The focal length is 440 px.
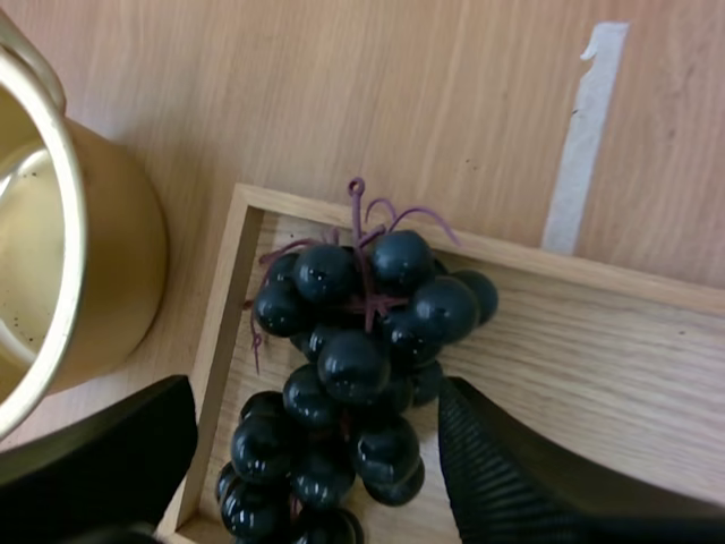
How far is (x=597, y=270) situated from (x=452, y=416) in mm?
79

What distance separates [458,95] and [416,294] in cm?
9.6

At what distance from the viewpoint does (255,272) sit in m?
0.195

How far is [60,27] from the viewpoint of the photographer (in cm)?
24.0

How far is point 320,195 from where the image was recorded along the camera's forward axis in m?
0.198

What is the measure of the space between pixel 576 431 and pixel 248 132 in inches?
7.44

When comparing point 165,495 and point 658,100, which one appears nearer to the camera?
point 165,495

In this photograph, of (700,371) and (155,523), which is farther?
(700,371)

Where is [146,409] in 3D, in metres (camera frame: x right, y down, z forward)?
(-0.047, 0.028, 0.093)

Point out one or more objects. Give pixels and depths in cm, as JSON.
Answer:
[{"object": "thin purple stem", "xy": [357, 219], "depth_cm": 16.2}]

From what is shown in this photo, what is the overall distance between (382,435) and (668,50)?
17.1 cm

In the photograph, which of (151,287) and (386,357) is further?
(151,287)

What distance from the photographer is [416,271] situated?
5.45 inches

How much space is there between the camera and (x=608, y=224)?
0.165 meters

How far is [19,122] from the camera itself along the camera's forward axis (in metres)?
0.217

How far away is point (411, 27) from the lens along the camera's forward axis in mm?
186

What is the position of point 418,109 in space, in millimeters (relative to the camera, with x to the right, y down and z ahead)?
(23, -71, 186)

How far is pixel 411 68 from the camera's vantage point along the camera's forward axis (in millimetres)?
186
